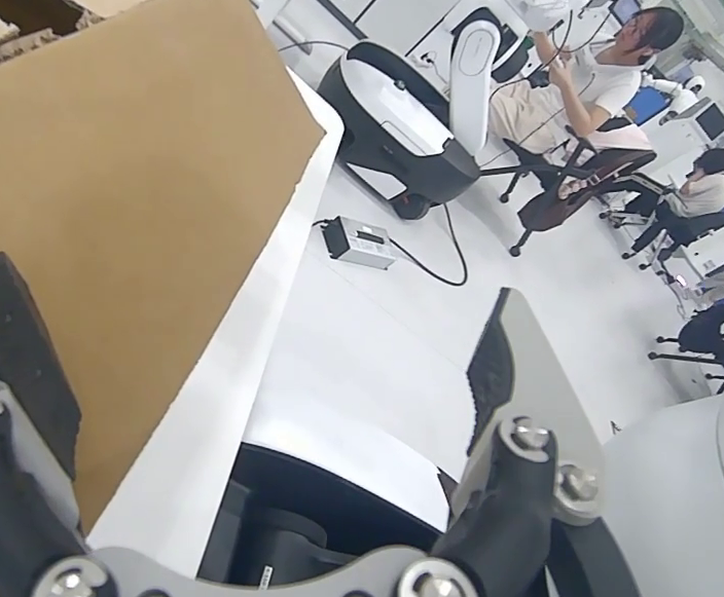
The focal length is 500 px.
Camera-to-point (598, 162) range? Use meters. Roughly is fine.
2.6 metres
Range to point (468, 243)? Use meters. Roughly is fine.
2.5 metres
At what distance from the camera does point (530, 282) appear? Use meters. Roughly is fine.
2.9 metres
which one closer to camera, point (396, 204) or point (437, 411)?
point (437, 411)
